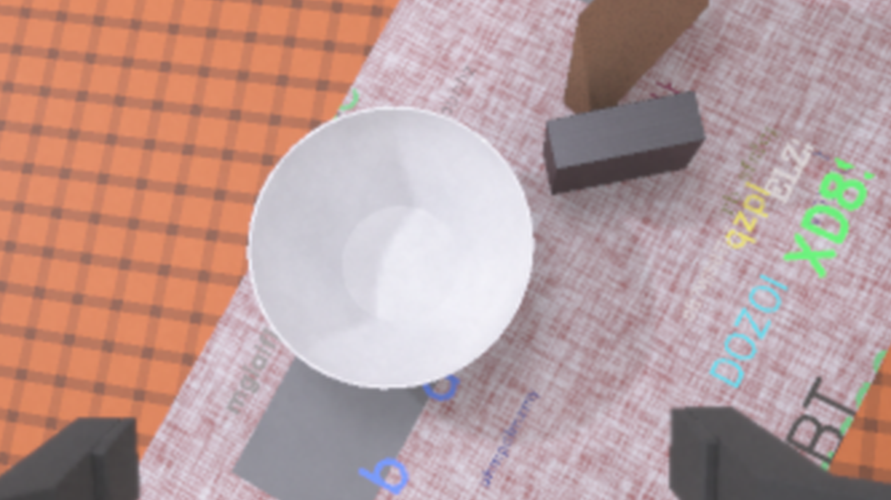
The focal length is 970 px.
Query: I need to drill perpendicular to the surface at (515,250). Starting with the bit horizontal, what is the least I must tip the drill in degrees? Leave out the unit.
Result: 29
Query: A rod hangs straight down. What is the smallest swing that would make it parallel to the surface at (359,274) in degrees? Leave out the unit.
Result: 89
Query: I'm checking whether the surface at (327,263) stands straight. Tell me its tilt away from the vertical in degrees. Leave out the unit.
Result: 41
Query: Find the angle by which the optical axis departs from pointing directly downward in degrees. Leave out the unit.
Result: 11
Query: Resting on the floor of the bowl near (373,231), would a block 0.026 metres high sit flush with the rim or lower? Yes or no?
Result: Yes
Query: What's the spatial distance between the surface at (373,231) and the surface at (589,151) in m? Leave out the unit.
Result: 0.118
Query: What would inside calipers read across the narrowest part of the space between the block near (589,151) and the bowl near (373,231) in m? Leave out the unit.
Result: 0.018
